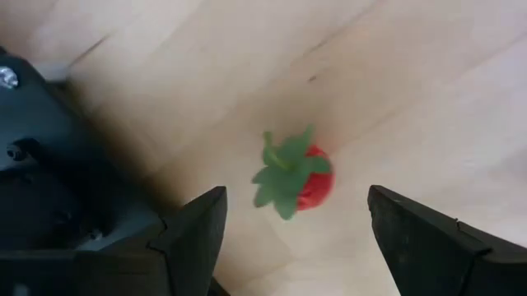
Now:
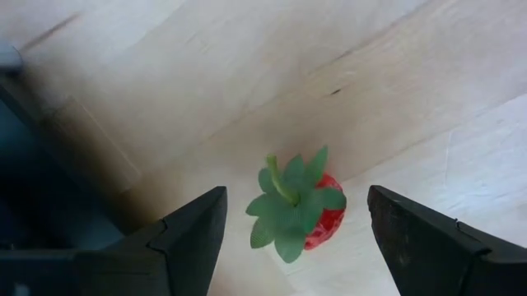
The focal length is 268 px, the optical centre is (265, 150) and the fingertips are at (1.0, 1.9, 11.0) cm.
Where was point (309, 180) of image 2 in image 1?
[300, 152]
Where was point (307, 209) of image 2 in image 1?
[299, 174]
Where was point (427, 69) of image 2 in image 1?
[388, 53]
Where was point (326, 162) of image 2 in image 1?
[314, 137]
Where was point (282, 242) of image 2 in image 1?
[280, 203]
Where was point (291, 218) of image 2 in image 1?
[287, 183]
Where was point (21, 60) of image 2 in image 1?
[68, 75]
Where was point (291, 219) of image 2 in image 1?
[286, 184]
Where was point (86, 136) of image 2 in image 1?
[117, 131]
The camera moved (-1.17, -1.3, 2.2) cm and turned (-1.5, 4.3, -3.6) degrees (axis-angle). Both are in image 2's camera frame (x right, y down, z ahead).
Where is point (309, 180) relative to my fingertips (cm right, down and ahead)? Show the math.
In image 1: (300, 152)
Lens distortion: small
With the camera's turn undone = (300, 152) rotated by (1.5, -4.3, 3.6) degrees = (280, 147)
Parallax in y = 147 - 180 = -33 px
Pixels from centre = 147 - 150 = -3 px
Depth = (focal length * move down - pixels from centre * move ahead) / parallax = (268 * (-1.3) - (-3) * 2.2) / (-33) = (-348.4 - (-6.6)) / (-33) = -341.8 / (-33) = 10.4 cm
Right of the camera = (x - centre x) * depth / focal length = (309 - 265) * 10.4 / 268 = 1.7 cm
Down from the camera = (y - centre y) * depth / focal length = (180 - 150) * 10.4 / 268 = 1.2 cm
From the fingertips = (right, down, depth) - fingertips = (1.7, 1.2, 10.4) - (1.0, 1.9, 11.0) = (0.7, -0.7, -0.6) cm
Between the fingers? yes
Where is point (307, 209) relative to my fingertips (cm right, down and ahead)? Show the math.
In image 1: (299, 174)
Lens distortion: small
With the camera's turn undone = (299, 174) rotated by (1.5, -4.3, 3.6) degrees = (277, 168)
Parallax in y = 168 - 209 = -41 px
Pixels from centre = 168 - 150 = 18 px
Depth = (focal length * move down - pixels from centre * move ahead) / parallax = (268 * (-1.3) - 18 * 2.2) / (-41) = (-348.4 - 39.6) / (-41) = -388 / (-41) = 9.5 cm
Right of the camera = (x - centre x) * depth / focal length = (307 - 265) * 9.5 / 268 = 1.5 cm
Down from the camera = (y - centre y) * depth / focal length = (209 - 150) * 9.5 / 268 = 2.1 cm
From the fingertips = (right, down, depth) - fingertips = (1.5, 2.1, 9.5) - (1.0, 1.9, 11.0) = (0.5, 0.2, -1.5) cm
Between the fingers? yes
